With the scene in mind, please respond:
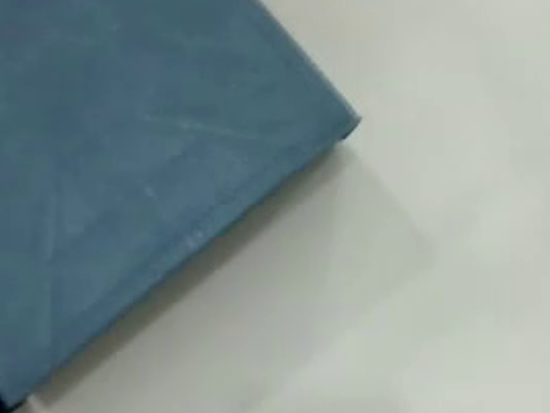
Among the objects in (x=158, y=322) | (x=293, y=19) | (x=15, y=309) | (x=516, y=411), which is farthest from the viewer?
(x=293, y=19)

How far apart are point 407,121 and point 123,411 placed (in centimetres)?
22.3

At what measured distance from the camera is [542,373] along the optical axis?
365 mm

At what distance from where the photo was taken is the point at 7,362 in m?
0.326

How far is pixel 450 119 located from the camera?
412 millimetres

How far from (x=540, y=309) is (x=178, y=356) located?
0.194 m

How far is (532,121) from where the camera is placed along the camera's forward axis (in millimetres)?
407

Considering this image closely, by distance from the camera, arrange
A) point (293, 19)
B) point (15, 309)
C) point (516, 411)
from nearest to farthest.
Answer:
point (15, 309) → point (516, 411) → point (293, 19)

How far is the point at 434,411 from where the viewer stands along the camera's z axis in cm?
36.4

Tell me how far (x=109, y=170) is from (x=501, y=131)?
0.713ft

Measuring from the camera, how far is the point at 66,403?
1.256ft

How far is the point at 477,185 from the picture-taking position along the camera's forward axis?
39.9cm

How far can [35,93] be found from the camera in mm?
342

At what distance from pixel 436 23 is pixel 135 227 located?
22.1 centimetres

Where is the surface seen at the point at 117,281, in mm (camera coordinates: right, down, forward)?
(-72, 34, 335)

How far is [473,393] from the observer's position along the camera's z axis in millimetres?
365

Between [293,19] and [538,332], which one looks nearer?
[538,332]

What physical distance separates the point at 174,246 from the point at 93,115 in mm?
74

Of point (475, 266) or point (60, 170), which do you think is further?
point (475, 266)

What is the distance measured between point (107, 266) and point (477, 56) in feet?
0.802

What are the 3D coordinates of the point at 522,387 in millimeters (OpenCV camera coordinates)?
(129, 92, 364)

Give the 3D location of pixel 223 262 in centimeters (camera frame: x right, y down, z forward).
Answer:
(-2.7, 3.0, 39.9)

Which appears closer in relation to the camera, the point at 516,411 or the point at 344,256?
the point at 516,411
